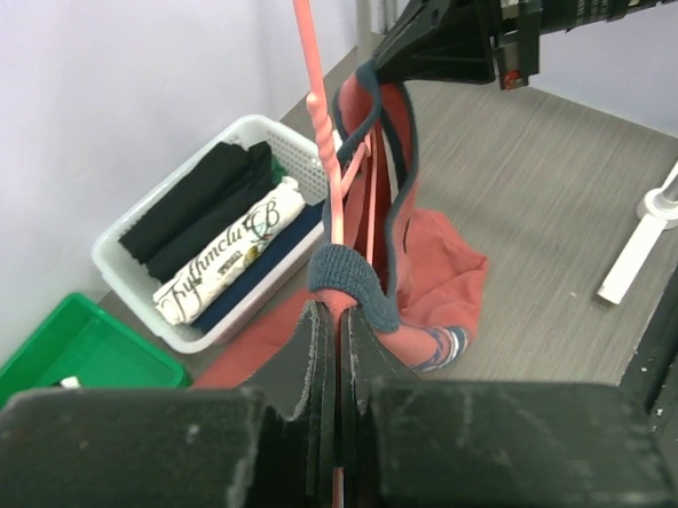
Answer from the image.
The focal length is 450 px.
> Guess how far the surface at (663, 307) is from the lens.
The surface at (663, 307) sits about 60.9cm away.
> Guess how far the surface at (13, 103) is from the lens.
The surface at (13, 103) sits about 51.2cm away.
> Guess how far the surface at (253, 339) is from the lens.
The surface at (253, 339) sits about 66.2cm away.
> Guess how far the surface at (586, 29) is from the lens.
The surface at (586, 29) sits about 73.7cm away.
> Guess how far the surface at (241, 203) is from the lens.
The surface at (241, 203) sits about 67.0cm away.
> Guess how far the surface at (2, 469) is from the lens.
The surface at (2, 469) sits about 3.0cm away.
